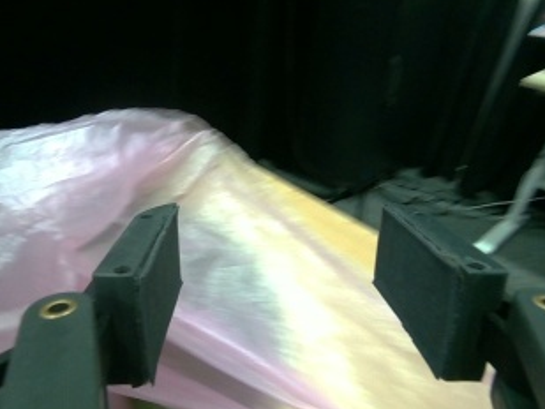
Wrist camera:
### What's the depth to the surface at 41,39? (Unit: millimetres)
1126 millimetres or so.

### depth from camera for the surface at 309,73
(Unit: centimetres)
The surface at 309,73 sits about 162.6 centimetres away.

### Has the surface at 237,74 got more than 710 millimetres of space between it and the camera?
yes

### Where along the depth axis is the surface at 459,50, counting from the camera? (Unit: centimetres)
The camera is 191.1 centimetres from the surface at 459,50.

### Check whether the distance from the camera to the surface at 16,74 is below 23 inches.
no

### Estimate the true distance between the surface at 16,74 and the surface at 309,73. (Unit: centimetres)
Straight line: 108.0 centimetres.

